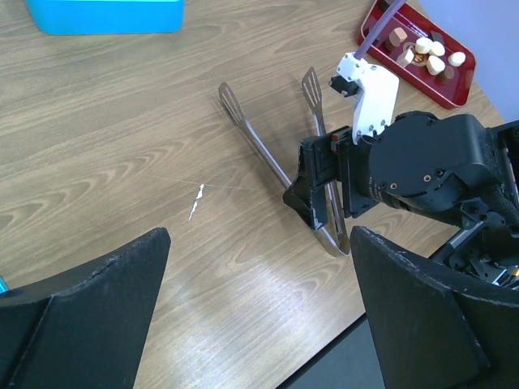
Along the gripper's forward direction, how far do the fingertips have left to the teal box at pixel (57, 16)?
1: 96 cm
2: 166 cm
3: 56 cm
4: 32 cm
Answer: 4
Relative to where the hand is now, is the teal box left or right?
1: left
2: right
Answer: 1
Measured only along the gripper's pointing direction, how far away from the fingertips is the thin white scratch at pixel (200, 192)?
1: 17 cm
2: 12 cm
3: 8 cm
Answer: 1
